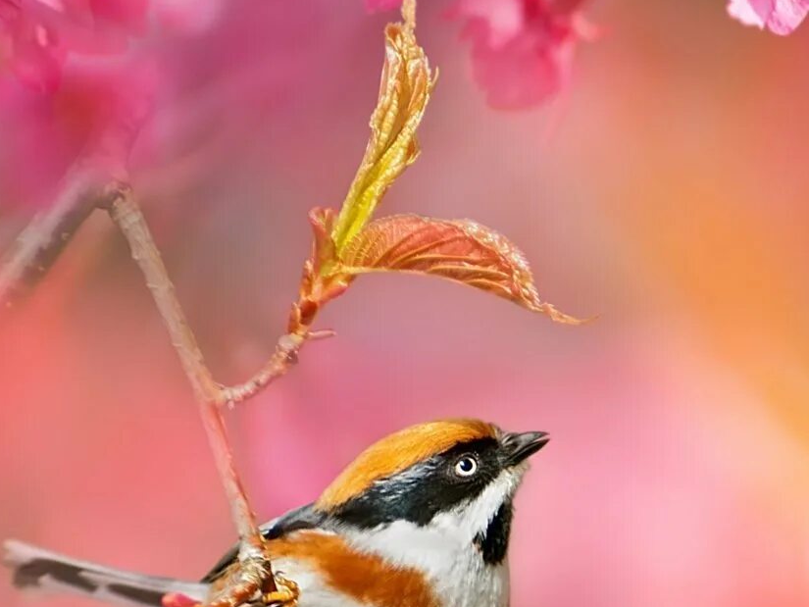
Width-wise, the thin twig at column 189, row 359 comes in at 0.3 cm.
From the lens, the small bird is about 41.4 cm away.
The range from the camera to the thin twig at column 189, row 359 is 36.9 cm.
